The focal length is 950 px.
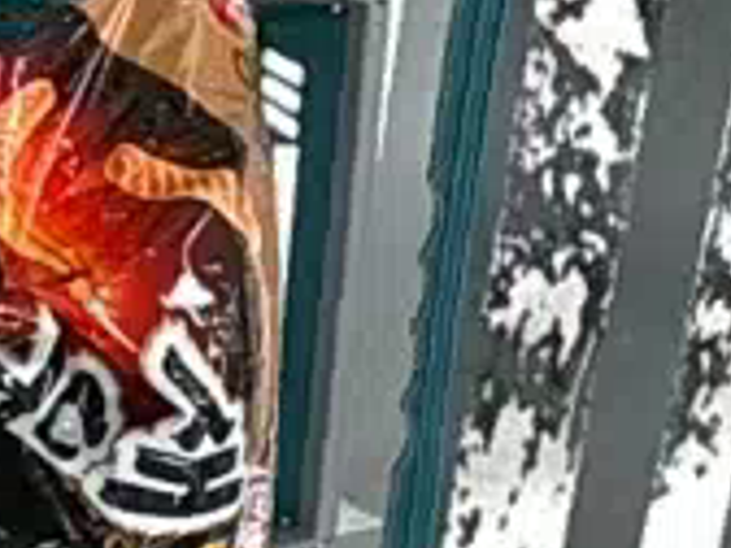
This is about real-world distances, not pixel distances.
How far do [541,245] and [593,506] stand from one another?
659mm

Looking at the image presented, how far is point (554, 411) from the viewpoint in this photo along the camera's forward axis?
1.96 m

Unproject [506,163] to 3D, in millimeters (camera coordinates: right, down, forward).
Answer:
(250, -197, 1733)

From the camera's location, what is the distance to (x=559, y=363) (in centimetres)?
194.5

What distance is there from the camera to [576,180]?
6.181 feet

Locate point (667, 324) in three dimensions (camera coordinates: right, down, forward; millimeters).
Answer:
(684, 117, 2202)

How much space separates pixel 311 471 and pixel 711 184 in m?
2.08

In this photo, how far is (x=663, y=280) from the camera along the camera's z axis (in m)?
2.15

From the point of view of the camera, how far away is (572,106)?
1841 millimetres

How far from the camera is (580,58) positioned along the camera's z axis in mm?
1836

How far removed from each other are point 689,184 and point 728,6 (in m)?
0.39

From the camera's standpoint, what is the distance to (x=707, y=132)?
7.133ft

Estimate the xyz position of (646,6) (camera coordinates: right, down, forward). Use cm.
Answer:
(55.0, -52.7, 194.2)

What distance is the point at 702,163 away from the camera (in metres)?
2.18

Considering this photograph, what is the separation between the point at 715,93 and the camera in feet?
7.13
